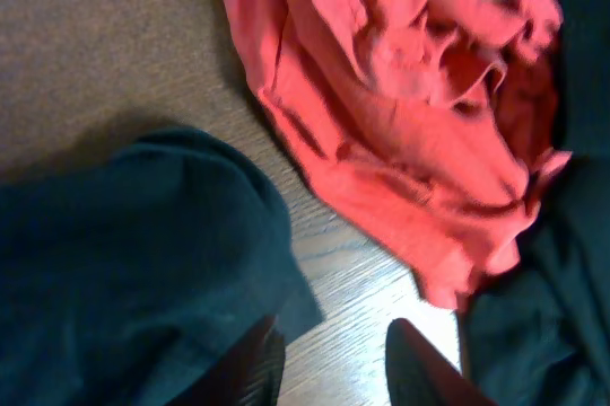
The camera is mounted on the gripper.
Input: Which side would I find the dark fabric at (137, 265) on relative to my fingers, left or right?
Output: Left, I think.
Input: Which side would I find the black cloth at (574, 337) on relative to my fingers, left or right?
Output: Right, I think.
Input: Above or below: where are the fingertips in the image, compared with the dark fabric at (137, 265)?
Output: The fingertips appear below the dark fabric at (137, 265) in the image.
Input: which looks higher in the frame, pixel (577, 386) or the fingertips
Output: The fingertips are higher in the frame.
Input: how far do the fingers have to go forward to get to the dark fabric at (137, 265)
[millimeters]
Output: About 37 millimeters.
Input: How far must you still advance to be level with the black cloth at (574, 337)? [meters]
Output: The black cloth at (574, 337) is 0.071 meters ahead.
